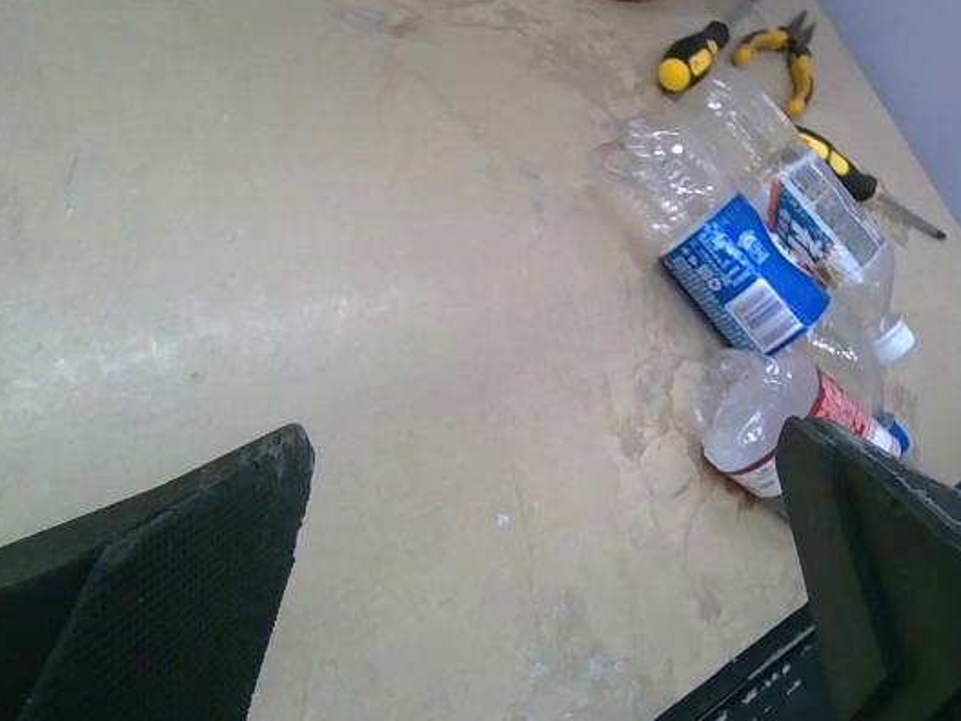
Of two statements, 'the yellow-and-black screwdriver at [687, 62] is left of the centre' and 'the yellow-and-black screwdriver at [687, 62] is right of the centre', which is false, the second or the first?
A. the second
B. the first
Answer:
B.
Would moving the gripper left in the camera's view bring it closer to the yellow-and-black screwdriver at [687, 62]?
A. no
B. yes
Answer:
A.
If you ran np.fliplr on the photo, which side would the white cap at [890, 345] appear on, right or left?
A. right
B. left
Answer:
B.
Tapping the white cap at [890, 345] on its right edge sends it which way, away from the centre or toward the centre of the image?
A. away from the centre
B. toward the centre
Answer:
B.
